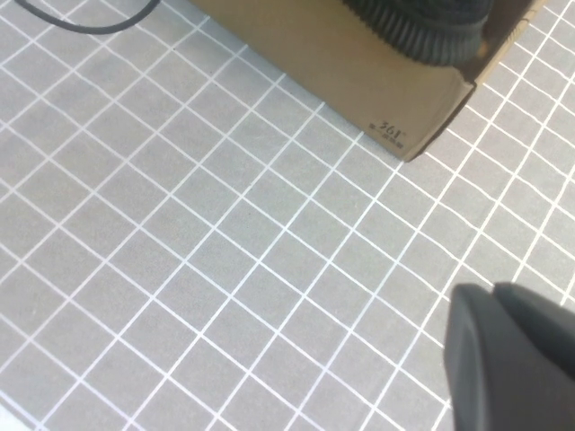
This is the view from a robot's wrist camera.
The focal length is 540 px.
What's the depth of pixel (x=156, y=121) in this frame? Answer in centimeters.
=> Close to 48.7 cm.
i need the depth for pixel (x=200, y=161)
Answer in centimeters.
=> I'd estimate 48.1 cm.
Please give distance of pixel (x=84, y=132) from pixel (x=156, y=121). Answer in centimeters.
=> Straight line: 6.2 cm.
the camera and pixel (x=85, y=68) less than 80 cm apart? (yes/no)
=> Yes.
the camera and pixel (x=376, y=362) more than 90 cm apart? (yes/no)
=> No.
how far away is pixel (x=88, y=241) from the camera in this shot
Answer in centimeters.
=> Estimated at 43.5 cm.
